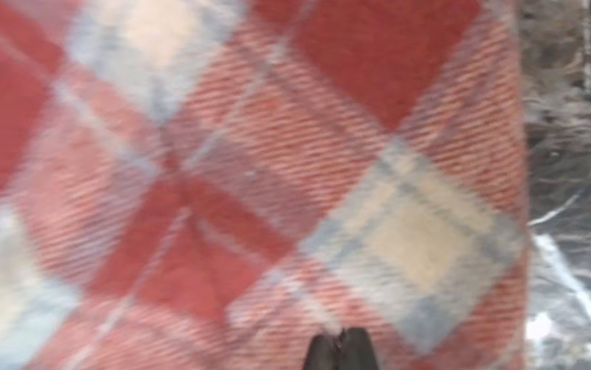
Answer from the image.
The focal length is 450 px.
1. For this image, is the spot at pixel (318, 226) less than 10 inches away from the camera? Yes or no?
Yes
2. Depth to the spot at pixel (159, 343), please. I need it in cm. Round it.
15 centimeters
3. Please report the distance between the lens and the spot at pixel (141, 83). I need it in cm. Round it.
13 centimeters
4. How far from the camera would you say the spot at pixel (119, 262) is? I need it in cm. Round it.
14 centimeters
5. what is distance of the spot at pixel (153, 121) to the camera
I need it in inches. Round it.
5 inches
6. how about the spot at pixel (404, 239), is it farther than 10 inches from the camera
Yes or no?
No
